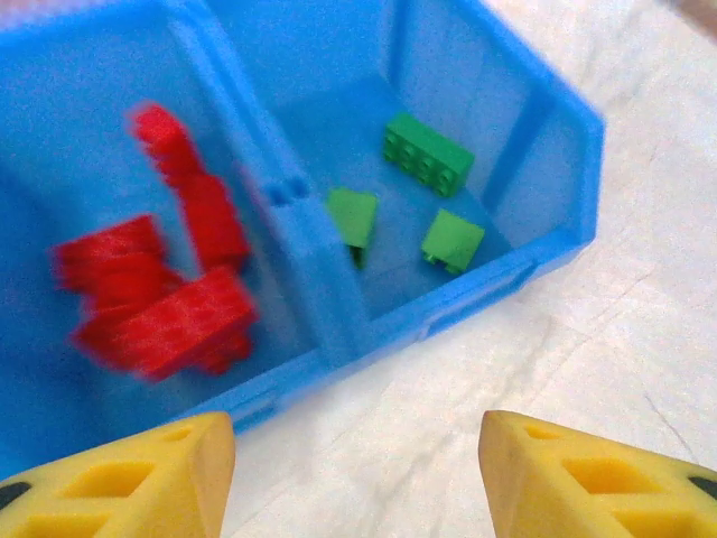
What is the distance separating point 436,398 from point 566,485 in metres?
0.21

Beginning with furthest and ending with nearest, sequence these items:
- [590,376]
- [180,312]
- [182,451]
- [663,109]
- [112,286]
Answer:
[663,109] > [590,376] > [112,286] > [180,312] > [182,451]

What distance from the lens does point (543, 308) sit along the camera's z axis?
11.28 inches

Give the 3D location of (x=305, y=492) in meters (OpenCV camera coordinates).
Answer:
(-0.026, 0.121, 0.239)

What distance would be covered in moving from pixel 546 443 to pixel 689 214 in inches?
13.18

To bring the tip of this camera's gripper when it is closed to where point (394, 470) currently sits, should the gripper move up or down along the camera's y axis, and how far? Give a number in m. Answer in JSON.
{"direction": "down", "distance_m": 0.076}

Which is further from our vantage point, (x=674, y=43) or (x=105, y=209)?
(x=674, y=43)

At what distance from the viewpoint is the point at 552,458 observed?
0.224 feet

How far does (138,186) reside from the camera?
32.2 cm

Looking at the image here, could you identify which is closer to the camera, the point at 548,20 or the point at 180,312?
the point at 180,312

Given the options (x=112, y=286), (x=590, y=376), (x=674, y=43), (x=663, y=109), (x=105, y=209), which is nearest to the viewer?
(x=112, y=286)

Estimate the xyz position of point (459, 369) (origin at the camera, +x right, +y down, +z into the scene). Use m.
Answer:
(0.066, 0.060, 0.269)

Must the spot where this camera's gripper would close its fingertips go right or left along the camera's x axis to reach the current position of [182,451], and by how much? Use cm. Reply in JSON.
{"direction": "left", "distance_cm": 2.9}

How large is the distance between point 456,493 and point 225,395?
137mm

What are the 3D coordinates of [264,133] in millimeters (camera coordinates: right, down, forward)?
(-40, -63, 203)

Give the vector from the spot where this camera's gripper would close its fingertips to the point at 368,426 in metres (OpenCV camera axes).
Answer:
(0.008, 0.055, 0.162)

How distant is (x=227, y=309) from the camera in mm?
228

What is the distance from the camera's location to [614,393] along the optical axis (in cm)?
26.3

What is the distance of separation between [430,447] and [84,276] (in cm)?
23.1

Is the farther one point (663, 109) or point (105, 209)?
point (663, 109)

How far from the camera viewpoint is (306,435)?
0.25m

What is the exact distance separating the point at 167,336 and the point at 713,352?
12.83 inches

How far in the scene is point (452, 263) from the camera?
27.9 cm

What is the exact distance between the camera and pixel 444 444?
0.25 metres

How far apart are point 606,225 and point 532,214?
3.43 inches

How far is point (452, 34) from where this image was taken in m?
0.27

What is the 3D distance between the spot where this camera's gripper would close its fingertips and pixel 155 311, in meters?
0.17
